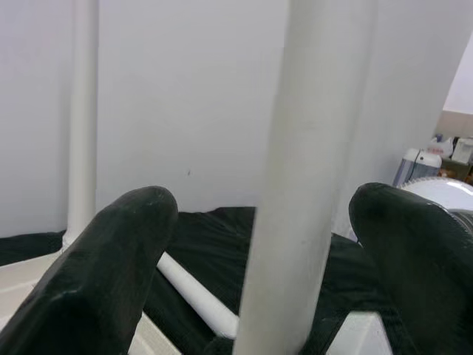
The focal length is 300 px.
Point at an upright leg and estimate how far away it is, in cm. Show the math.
Position in the image: (295, 191)
Edges: (265, 171), (342, 183)
Span in pixels = √((342 - 265)² + (183 - 171)²) = 78 px
Physical span ≈ 2.2 cm
Distance from the camera = focal length × physical span / span in pixels = 300 × 2.2 / 78 = 8.5 cm
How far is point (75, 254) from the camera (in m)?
0.060
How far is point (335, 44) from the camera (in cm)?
7.2
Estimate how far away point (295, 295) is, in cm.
8.0
